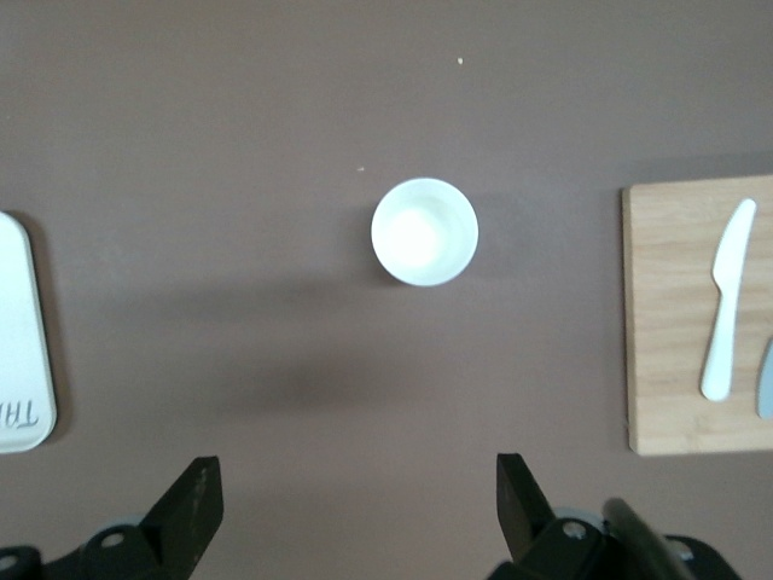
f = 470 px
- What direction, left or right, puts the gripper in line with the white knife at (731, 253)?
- right
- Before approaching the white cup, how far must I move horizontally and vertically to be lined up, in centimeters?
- 4.4 cm right; 9.1 cm up
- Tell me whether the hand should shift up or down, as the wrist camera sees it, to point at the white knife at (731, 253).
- up
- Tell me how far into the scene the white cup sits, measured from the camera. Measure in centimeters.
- 40.2 cm
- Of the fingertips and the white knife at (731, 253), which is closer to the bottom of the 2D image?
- the fingertips
